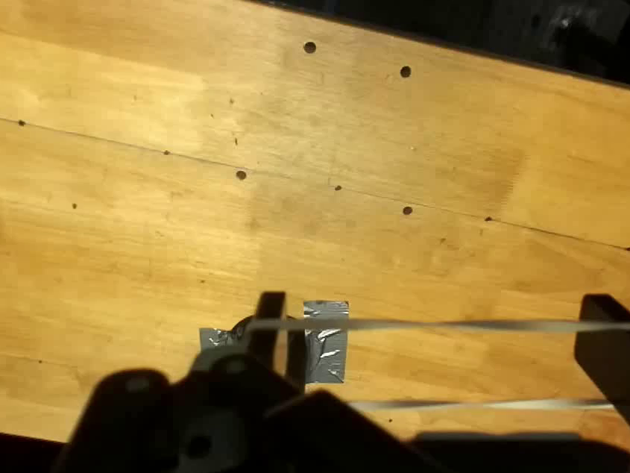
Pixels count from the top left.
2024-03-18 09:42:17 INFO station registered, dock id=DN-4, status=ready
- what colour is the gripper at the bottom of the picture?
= the gripper is black.
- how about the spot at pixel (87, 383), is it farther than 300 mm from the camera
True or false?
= true
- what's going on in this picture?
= a dark gripper with thin bands stretched across it is held over a wooden surface that has small holes and some shiny tape on it.
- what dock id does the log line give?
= the dock id is DN-4.
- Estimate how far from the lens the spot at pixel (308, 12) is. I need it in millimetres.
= 435
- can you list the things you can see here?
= wooden surface, silver tape, black gripper, thin pale bands
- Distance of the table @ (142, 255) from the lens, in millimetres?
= 565
